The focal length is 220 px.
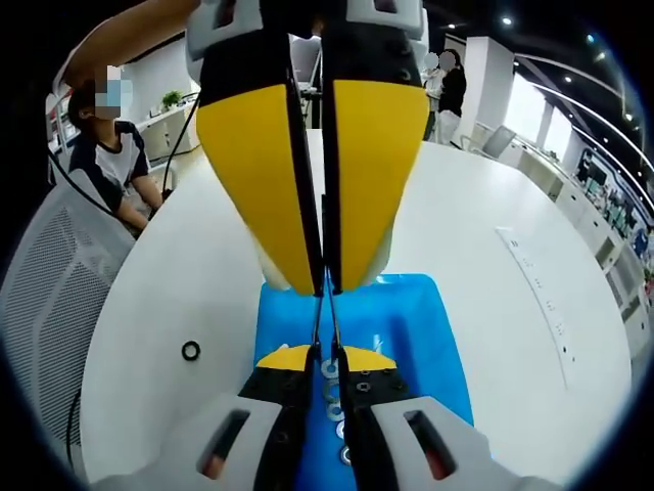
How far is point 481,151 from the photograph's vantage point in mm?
1426

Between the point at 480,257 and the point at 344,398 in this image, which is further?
the point at 480,257

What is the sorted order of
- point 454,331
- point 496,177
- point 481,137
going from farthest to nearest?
point 481,137
point 496,177
point 454,331

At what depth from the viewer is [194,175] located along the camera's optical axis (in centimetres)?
35.8

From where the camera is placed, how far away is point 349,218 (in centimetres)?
4.4

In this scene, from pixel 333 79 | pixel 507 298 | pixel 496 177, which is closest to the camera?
pixel 333 79

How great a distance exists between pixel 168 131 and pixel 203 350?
11.659ft

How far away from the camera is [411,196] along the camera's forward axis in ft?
1.07

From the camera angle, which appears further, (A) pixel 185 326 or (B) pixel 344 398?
(A) pixel 185 326

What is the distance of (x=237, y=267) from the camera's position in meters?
0.21

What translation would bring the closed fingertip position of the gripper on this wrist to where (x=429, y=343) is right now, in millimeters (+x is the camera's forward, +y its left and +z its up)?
(7, -67, -5)

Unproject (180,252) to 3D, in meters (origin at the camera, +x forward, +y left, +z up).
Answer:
(0.216, 0.180, -0.003)

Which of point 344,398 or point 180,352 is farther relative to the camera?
point 180,352

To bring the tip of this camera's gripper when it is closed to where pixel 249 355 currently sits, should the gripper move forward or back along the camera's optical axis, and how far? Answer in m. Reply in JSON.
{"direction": "forward", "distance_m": 0.022}

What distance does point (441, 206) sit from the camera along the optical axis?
31.6cm

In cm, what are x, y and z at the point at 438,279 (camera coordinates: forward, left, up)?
(21.2, -11.9, -3.3)

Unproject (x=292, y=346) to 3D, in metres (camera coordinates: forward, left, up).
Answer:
(0.154, 0.029, -0.075)

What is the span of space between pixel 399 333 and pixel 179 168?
9.559 ft

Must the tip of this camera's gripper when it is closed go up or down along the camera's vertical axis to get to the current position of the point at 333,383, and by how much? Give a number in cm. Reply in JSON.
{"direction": "down", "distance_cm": 3.4}

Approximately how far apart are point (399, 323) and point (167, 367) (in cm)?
20.7

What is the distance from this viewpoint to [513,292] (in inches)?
7.87

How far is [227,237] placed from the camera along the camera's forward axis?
9.36 inches

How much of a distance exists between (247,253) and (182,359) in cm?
13.1

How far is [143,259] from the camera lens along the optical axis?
20.2cm

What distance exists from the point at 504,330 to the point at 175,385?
319 millimetres

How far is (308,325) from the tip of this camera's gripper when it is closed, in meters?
0.04

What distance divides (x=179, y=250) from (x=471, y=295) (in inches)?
13.60
